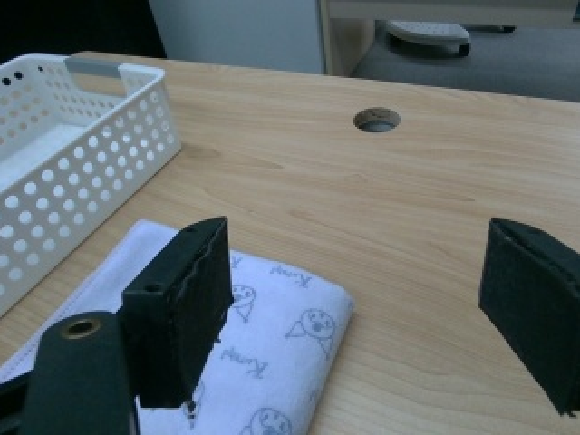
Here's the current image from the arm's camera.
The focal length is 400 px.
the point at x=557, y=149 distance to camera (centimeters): 33.9
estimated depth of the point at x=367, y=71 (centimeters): 171.2
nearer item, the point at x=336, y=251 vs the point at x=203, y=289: point at x=203, y=289
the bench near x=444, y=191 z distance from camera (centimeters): 32.3
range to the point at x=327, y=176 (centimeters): 36.1
